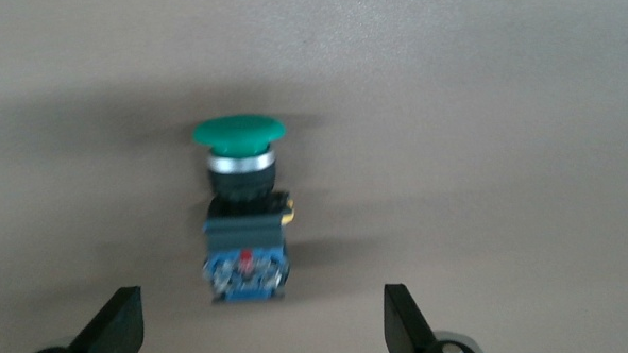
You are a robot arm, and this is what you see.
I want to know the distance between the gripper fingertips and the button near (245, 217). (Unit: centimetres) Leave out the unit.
3.3
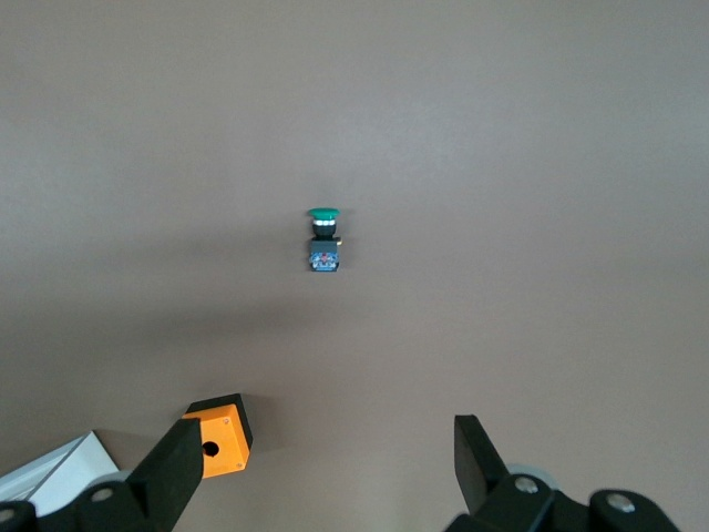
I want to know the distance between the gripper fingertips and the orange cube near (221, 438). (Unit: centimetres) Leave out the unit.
44.3
